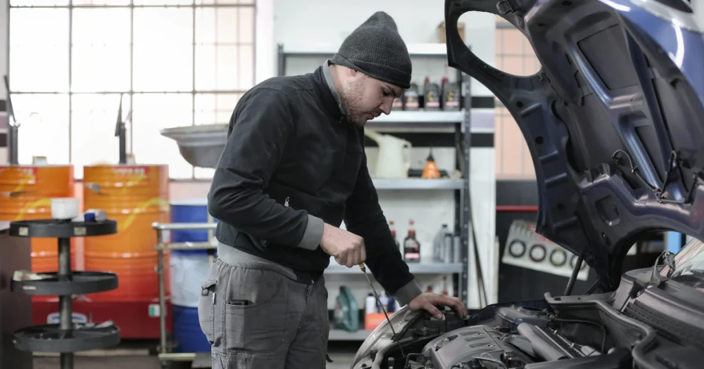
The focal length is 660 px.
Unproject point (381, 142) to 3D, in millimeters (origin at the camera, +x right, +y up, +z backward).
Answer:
(204, 289, -4520)

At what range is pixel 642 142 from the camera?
1.37 m

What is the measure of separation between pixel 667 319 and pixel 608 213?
420mm

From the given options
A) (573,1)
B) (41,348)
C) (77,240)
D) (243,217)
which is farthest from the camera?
(77,240)

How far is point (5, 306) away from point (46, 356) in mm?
1446

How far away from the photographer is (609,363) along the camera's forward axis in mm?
1145

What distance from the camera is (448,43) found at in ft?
6.01

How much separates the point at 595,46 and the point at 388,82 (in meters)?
0.56

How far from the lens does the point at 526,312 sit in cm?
176

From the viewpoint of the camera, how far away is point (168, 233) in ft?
16.5

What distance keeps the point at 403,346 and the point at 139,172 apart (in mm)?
3571

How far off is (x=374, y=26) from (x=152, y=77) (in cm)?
573

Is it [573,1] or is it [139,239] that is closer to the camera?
[573,1]

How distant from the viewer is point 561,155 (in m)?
1.75

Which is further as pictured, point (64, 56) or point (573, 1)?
point (64, 56)

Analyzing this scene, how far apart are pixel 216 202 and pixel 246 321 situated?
13.2 inches

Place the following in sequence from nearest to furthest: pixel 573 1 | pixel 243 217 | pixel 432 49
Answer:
1. pixel 573 1
2. pixel 243 217
3. pixel 432 49

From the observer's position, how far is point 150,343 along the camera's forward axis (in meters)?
5.00

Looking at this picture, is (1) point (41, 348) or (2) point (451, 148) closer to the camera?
(1) point (41, 348)

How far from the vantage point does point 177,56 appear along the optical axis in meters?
7.04

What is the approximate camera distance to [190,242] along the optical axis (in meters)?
4.29

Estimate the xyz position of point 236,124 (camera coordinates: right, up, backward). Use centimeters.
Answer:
(-29, 15, -167)

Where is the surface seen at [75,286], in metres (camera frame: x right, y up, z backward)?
(-1.37, -0.51, -3.29)
